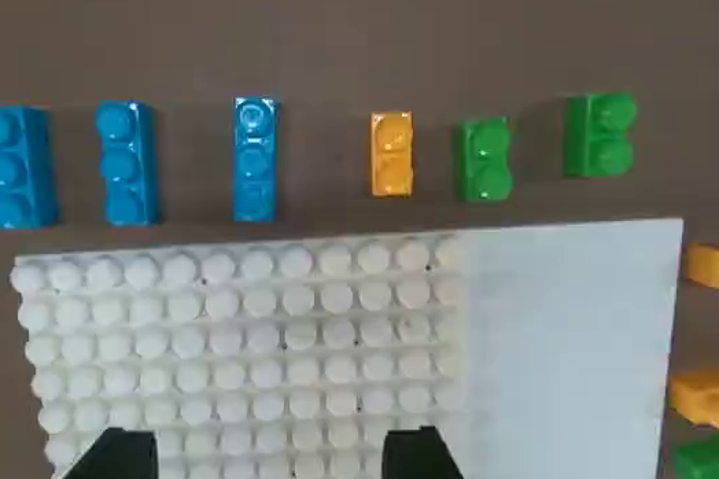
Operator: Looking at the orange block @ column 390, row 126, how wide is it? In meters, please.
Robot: The orange block @ column 390, row 126: about 0.030 meters.
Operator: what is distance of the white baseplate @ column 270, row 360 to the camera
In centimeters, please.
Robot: 45.0 centimeters or so.
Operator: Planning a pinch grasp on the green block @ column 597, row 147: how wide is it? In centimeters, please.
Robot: Approximately 4.7 centimeters.
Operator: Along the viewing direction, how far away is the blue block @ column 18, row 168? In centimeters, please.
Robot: It's 40.2 centimeters away.
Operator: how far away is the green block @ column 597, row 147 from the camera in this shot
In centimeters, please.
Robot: It's about 40.2 centimeters away.
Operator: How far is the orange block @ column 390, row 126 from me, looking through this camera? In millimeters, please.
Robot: Looks like 389 millimeters.
